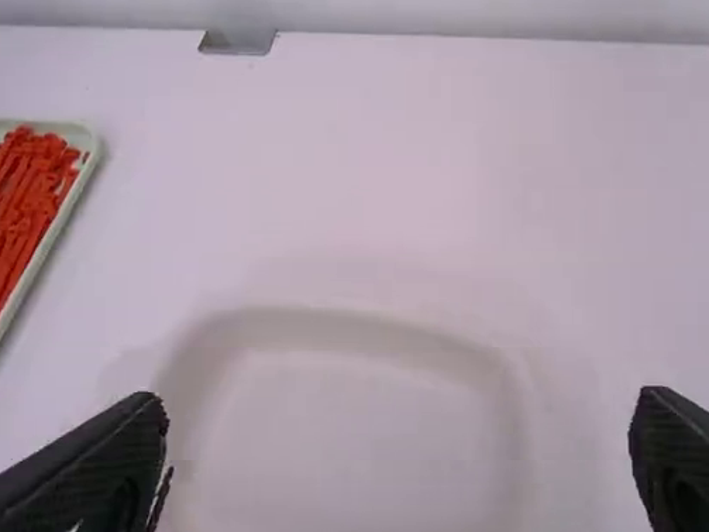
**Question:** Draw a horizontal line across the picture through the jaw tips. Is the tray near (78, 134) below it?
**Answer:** No.

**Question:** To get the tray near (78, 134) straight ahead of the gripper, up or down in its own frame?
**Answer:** It's down in the gripper's frame.

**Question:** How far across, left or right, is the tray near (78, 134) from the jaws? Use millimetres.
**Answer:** 246 millimetres left, approximately.

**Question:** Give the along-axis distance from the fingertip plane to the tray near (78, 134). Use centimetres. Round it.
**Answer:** About 33 centimetres, forward only.

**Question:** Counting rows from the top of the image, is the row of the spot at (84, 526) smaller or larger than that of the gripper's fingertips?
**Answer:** The row number is larger for the spot at (84, 526).

